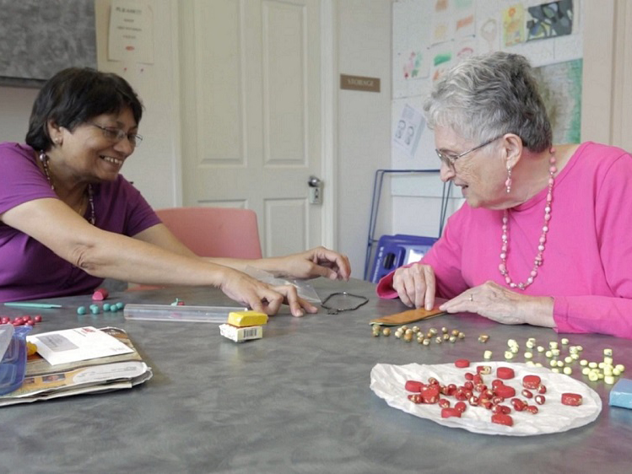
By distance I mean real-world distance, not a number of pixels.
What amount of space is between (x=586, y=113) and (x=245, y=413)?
257 centimetres

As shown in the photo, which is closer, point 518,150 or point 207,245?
point 518,150

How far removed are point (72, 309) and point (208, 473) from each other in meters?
0.92

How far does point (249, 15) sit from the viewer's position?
3.69m

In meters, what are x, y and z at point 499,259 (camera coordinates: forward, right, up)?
(1.52, 0.45, -0.05)

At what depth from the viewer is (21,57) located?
2548 mm

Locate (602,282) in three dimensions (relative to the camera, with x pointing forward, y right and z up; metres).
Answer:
(1.33, 0.61, -0.10)

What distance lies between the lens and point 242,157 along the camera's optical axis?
3.77 m

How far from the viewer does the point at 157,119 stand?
3.30 metres

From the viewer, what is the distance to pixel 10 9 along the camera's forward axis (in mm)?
2509

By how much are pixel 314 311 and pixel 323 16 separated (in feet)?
9.93

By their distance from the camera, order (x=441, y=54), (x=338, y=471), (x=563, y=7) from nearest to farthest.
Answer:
1. (x=338, y=471)
2. (x=563, y=7)
3. (x=441, y=54)

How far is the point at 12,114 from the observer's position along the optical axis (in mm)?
2873

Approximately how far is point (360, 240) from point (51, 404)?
3.53 metres

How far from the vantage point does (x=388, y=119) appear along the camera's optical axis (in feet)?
14.1

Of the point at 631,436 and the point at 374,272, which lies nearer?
the point at 631,436

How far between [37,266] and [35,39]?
1.37 metres

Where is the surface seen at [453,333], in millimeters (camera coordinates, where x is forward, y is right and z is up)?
(1153, 253, -178)

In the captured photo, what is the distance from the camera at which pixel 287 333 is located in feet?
3.91

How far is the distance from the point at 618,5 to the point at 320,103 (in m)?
1.87

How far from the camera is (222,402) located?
0.81 metres

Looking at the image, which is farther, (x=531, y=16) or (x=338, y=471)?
(x=531, y=16)

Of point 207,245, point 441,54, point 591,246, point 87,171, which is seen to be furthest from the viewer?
point 441,54
